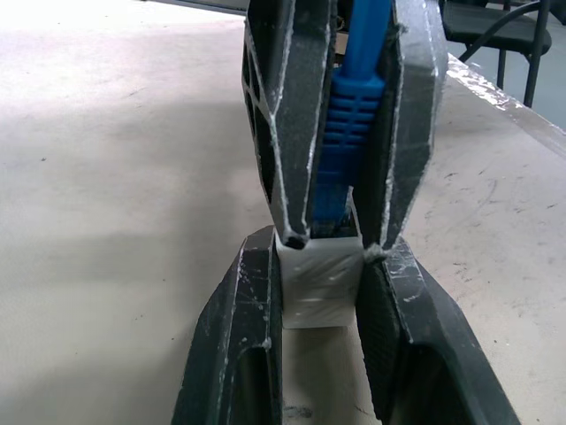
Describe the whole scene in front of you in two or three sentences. Your two black gripper fingers reach in from the bottom of the view and hold a small white block-like piece above a pale, scuffed surface. A second set of black jaws comes down from above with a blue cable and its ribbed boot between them, right at the top of the white piece. Part of a dark chair or stool is visible in the upper right background.
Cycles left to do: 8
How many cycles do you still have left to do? 8 cycles
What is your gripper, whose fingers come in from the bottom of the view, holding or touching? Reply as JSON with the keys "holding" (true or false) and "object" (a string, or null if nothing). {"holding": true, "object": "small white block-like piece"}
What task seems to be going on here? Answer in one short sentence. A blue cable is being plugged into or pulled out of a small white piece.
Give me the depth of pixel (350, 140). In centimetres, please. Digits only. 6.6
Which one is deeper in the image, pixel (96, 71) or pixel (311, 278)? pixel (96, 71)
How far away does pixel (549, 244) sit from the point where this was shot, in centimetres? Digits only. 12.1
